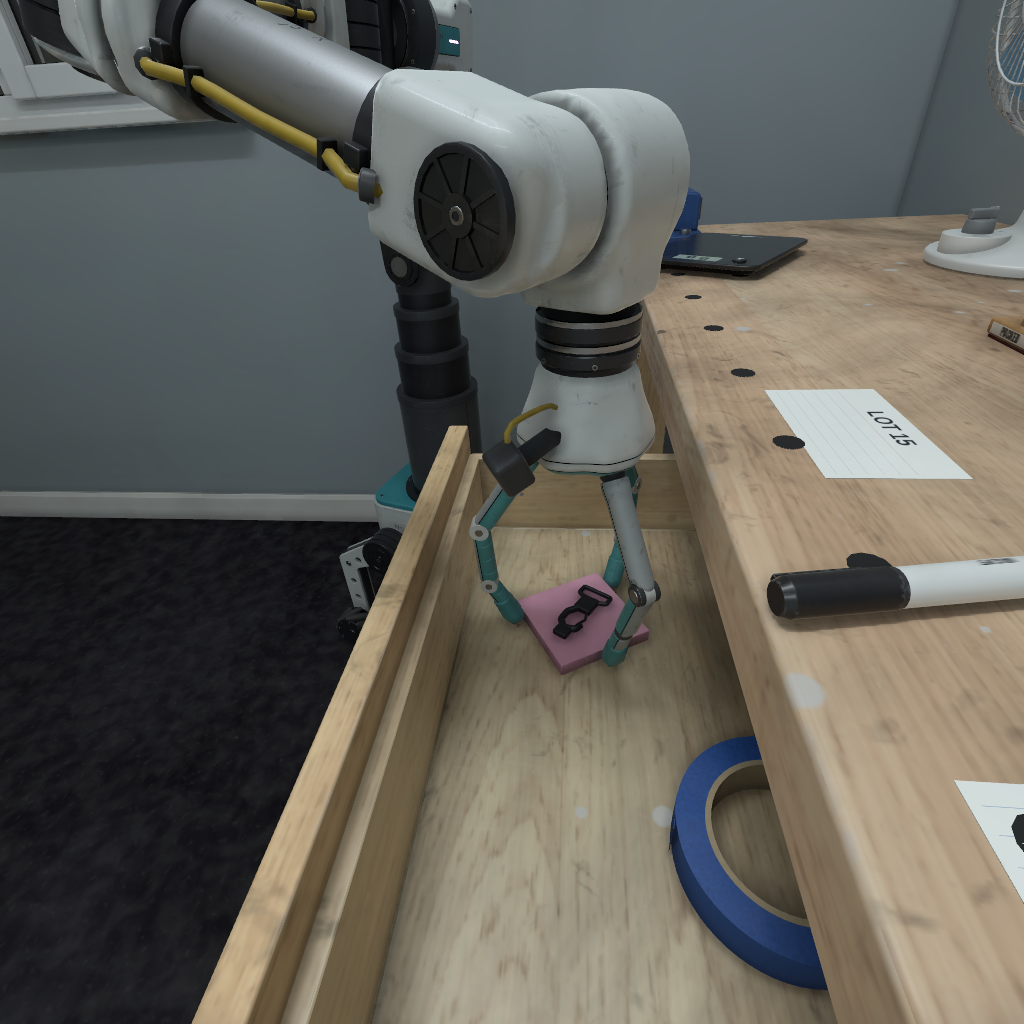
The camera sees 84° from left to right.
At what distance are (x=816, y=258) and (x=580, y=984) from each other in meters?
0.865

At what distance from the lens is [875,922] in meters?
0.144

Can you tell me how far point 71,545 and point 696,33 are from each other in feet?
7.259

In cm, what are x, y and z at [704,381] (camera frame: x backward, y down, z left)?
(-43.9, -10.2, -15.0)

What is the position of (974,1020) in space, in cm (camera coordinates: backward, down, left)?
(-12.6, 11.4, -10.4)

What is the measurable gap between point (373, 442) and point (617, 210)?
1544 mm

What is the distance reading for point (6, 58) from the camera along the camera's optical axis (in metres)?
1.302

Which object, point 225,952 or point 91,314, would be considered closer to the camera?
point 225,952

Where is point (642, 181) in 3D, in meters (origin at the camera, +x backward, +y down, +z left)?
(-0.241, -0.141, -0.056)

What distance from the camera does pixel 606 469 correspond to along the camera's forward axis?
1.055 feet

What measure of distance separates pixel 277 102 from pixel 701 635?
41.6cm

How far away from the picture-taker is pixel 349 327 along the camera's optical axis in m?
1.516

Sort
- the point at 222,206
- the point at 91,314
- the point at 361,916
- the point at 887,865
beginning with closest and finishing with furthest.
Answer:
the point at 887,865 → the point at 361,916 → the point at 222,206 → the point at 91,314

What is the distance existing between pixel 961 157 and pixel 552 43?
31.84 inches

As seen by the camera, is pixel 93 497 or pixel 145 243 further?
pixel 93 497

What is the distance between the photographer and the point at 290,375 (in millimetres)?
1612

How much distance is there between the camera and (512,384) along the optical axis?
1.561 m

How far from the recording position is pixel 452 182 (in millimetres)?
209

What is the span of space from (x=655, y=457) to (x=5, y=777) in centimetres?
147.0

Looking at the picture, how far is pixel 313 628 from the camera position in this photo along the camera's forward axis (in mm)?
1471

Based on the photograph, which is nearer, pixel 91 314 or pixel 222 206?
pixel 222 206

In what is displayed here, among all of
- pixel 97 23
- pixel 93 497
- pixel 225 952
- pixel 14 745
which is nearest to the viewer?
pixel 225 952

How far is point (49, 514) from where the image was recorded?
1989 mm
